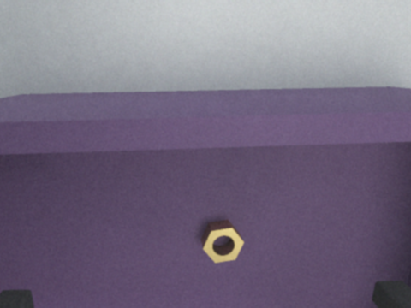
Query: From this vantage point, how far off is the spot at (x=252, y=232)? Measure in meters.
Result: 0.182
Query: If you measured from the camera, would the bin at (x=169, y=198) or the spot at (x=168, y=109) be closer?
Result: spot at (x=168, y=109)
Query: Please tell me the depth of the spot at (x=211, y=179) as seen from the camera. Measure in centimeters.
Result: 17.0
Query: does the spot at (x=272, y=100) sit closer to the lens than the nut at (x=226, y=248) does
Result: Yes
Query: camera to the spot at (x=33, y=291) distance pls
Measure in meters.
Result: 0.173
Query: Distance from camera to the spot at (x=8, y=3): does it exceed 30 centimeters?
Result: No
